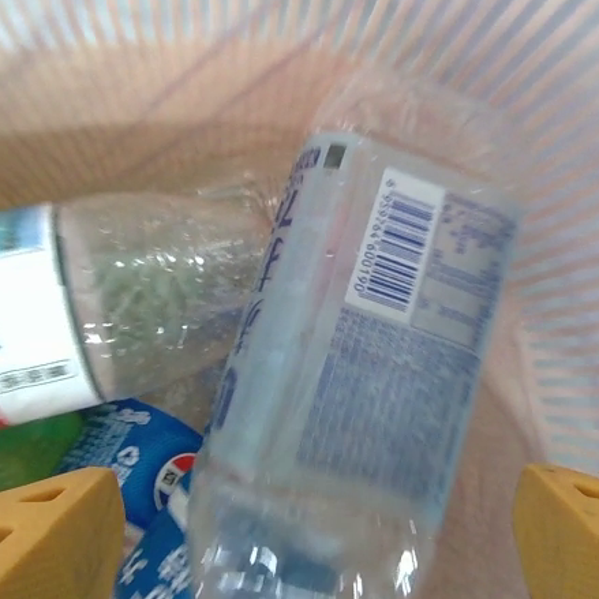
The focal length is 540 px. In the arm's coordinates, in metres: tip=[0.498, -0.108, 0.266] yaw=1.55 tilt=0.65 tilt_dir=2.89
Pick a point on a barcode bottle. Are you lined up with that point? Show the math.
Barcode bottle: at (382, 367)
Where the gripper would land, going straight down: (305, 479)
Offset right in the image ≈ 0.017 m
Offset up in the image ≈ 0.022 m
Image right, in the arm's axes = (cos(yaw), sin(yaw)) = (cos(1.55), sin(1.55)) = (0.021, 1.000)
Image up, in the arm's axes = (-sin(yaw), cos(yaw)) = (-1.000, 0.021)
Move = offset right × image right + offset up × image up = 0.017 × (0.021, 1.000) + 0.022 × (-1.000, 0.021) = (-0.022, 0.017) m
Goal = tip + move = (0.498, -0.108) + (-0.022, 0.017) = (0.476, -0.091) m
Length of the move = √((-0.022)² + 0.017²) = 0.028 m
Lined up (within 0.02 m)? 0.028 ≥ 0.02, so no
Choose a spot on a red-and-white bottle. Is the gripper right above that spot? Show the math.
Red-and-white bottle: at (2, 341)
Where the gripper would land, going straight down: (305, 479)
Offset right in the image ≈ -0.072 m
Offset up in the image ≈ 0.030 m
Image right, in the arm's axes = (cos(yaw), sin(yaw)) = (cos(1.55), sin(1.55)) = (0.021, 1.000)
Image up, in the arm's axes = (-sin(yaw), cos(yaw)) = (-1.000, 0.021)
Move = offset right × image right + offset up × image up = -0.072 × (0.021, 1.000) + 0.030 × (-1.000, 0.021) = (-0.032, -0.071) m
Goal = tip + move = (0.498, -0.108) + (-0.032, -0.071) = (0.466, -0.179) m
Length of the move = √((-0.032)² + (-0.071)²) = 0.078 m
Lined up (within 0.02 m)? 0.078 ≥ 0.02, so no
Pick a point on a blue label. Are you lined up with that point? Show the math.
Blue label: at (143, 478)
Where the gripper would land, going straight down: (305, 479)
Offset right in the image ≈ -0.046 m
Offset up in the image ≈ -0.015 m
Image right, in the arm's axes = (cos(yaw), sin(yaw)) = (cos(1.55), sin(1.55)) = (0.021, 1.000)
Image up, in the arm's axes = (-sin(yaw), cos(yaw)) = (-1.000, 0.021)
Move = offset right × image right + offset up × image up = -0.046 × (0.021, 1.000) + (-0.015) × (-1.000, 0.021) = (0.014, -0.046) m
Goal = tip + move = (0.498, -0.108) + (0.014, -0.046) = (0.512, -0.154) m
Length of the move = √(0.014² + (-0.046)²) = 0.048 m
Lined up (within 0.02 m)? 0.048 ≥ 0.02, so no
